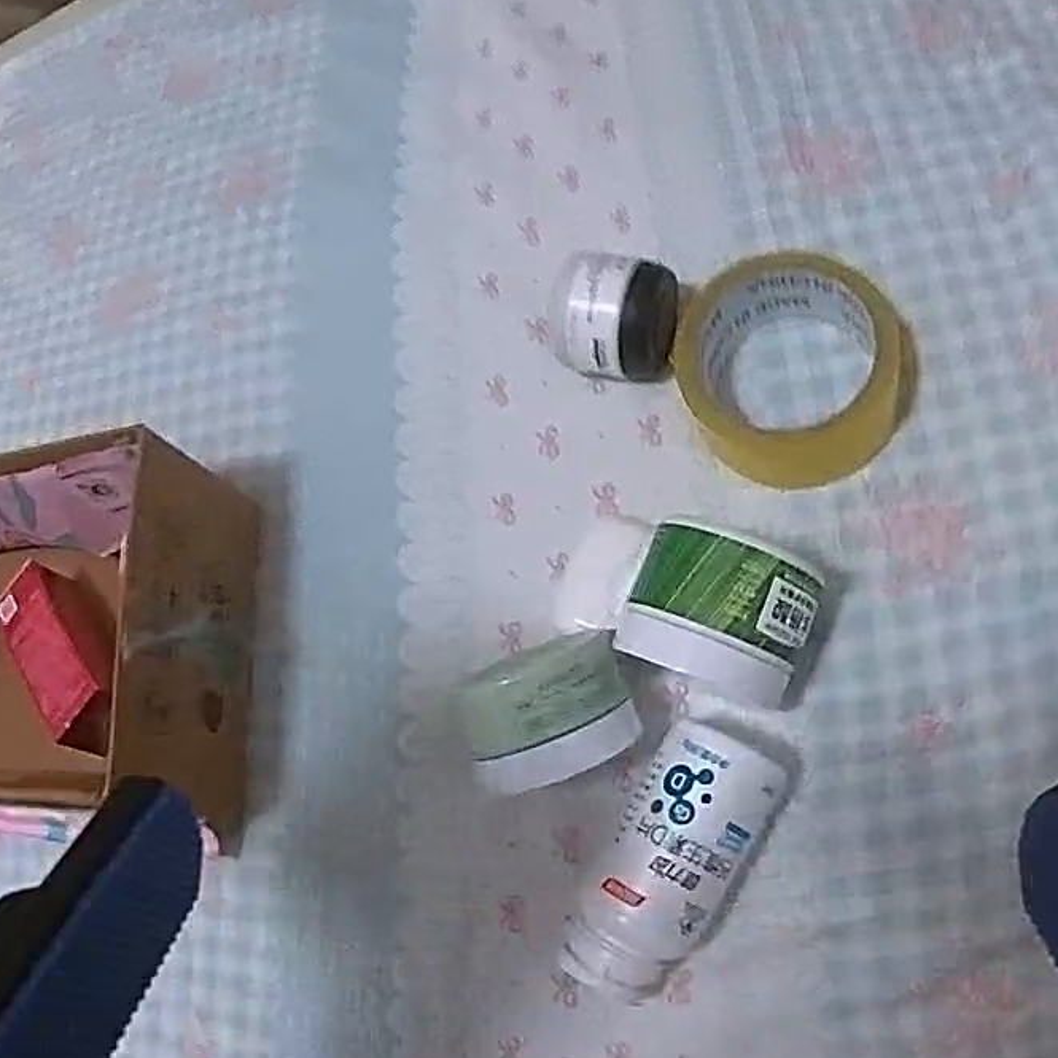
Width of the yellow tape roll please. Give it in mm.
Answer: 98 millimetres
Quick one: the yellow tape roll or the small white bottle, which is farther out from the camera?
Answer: the yellow tape roll
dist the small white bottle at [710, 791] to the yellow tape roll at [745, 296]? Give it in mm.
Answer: 215 millimetres
